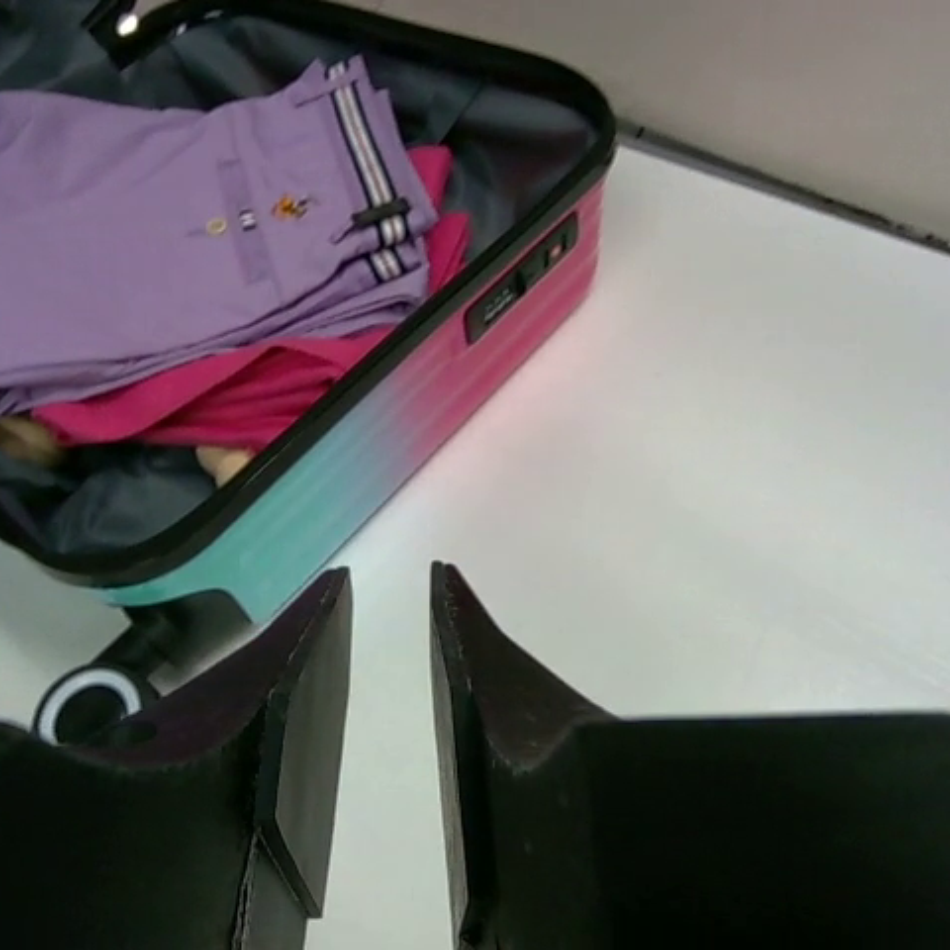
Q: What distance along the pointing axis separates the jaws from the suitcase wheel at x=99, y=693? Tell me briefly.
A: Roughly 76 mm.
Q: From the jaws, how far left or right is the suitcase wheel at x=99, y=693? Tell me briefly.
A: Close to 141 mm to the left.
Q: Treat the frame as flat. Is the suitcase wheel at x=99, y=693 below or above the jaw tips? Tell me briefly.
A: In the frame, the suitcase wheel at x=99, y=693 is below the jaw tips.
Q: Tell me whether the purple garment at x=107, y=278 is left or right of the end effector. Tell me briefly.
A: Looks like left.
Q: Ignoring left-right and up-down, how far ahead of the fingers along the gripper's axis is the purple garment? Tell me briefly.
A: 314 mm more.
